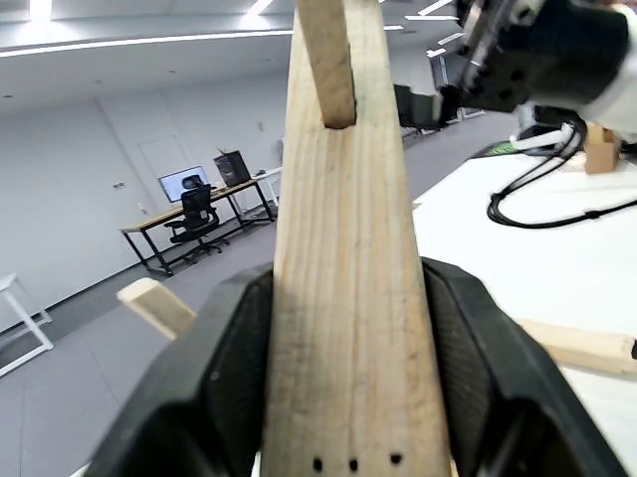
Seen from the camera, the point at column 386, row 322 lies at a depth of 73 millimetres.
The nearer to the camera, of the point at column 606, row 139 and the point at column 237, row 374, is the point at column 237, row 374.
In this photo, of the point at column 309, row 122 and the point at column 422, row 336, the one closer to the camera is the point at column 422, row 336.
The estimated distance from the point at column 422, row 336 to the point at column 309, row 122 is 80 millimetres.
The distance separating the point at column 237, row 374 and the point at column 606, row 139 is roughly 841 millimetres.
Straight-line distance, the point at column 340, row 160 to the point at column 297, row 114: 27 millimetres.
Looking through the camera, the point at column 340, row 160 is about 97 millimetres away.
